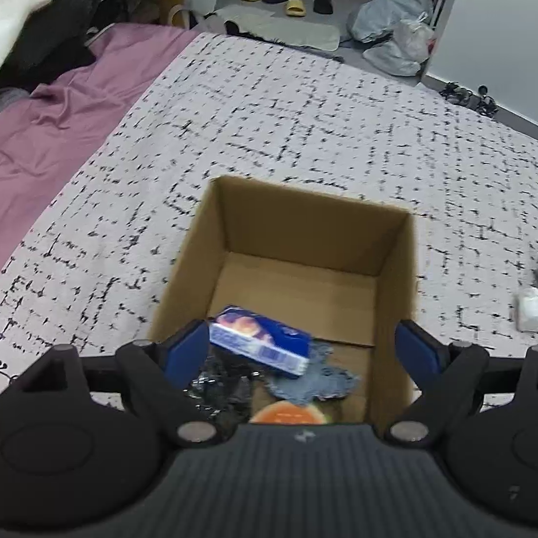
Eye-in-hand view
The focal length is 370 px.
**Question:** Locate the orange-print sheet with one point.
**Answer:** no orange-print sheet in view

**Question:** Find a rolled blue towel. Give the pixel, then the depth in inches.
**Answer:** not found

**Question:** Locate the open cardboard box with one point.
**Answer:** (308, 225)

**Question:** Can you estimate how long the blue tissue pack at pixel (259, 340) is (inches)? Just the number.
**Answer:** 2.8

